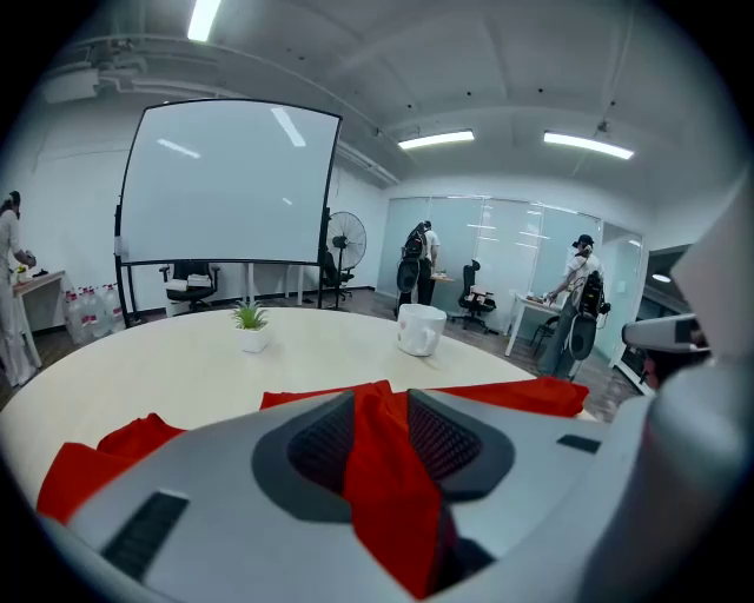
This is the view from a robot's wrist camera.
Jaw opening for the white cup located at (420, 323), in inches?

roughly 3.3 inches

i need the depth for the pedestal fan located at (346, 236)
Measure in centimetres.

I'd estimate 231.4 centimetres.

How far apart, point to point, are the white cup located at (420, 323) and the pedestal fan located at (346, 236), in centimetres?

Just about 227.1 centimetres.

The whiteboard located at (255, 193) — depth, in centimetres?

68.9 centimetres from the camera.

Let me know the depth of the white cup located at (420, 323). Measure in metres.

It's 0.317 metres away.

